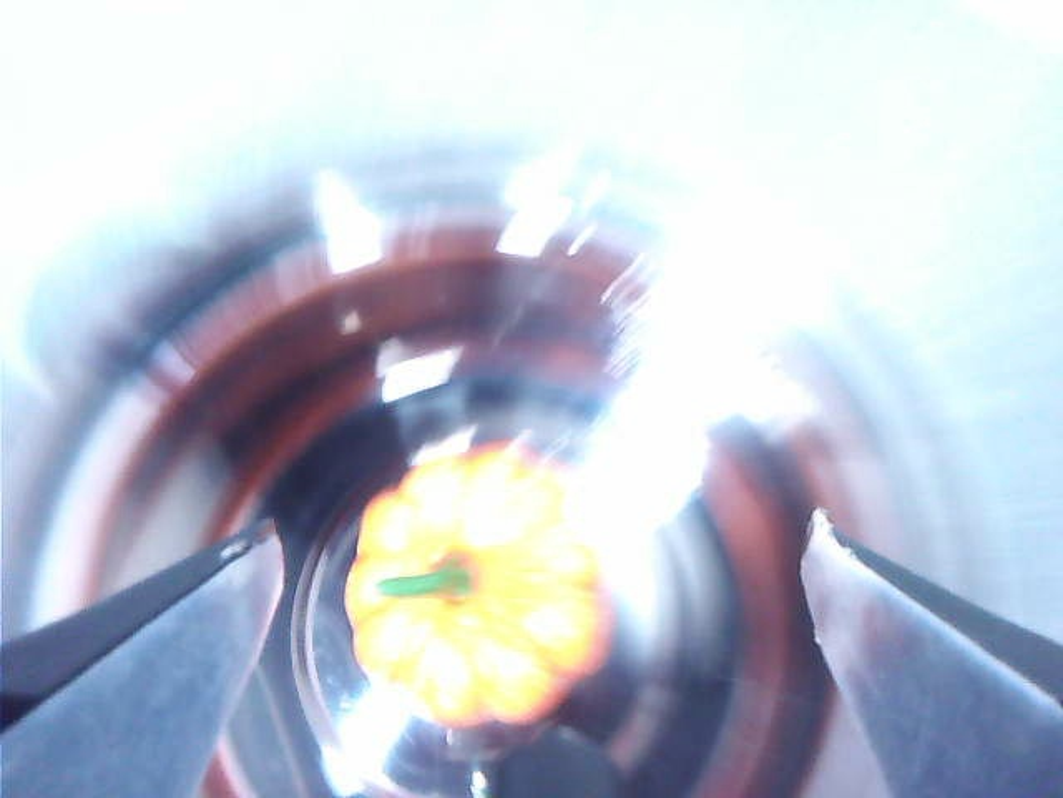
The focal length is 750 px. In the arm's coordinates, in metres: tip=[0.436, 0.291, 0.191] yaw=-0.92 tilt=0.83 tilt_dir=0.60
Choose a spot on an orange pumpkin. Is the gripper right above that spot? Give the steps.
Orange pumpkin: pixel (472, 582)
Spot straight below the gripper: (524, 617)
Error right in the image ≈ -0.015 m
Error up in the image ≈ 0.009 m
Image right, in the arm's axes = (cos(yaw), sin(yaw)) = (cos(-0.92), sin(-0.92)) = (0.606, -0.796)
Image up, in the arm's axes = (-sin(yaw), cos(yaw)) = (0.796, 0.606)
Move = error right × image right + error up × image up = -0.015 × (0.606, -0.796) + 0.009 × (0.796, 0.606) = (-0.002, 0.017) m
New position = tip + move = (0.436, 0.291) + (-0.002, 0.017) = (0.434, 0.308) m
Distance to move = √((-0.002)² + 0.017²) = 0.017 m
Lined up (within 0.02 m)? 0.017 < 0.02, so yes
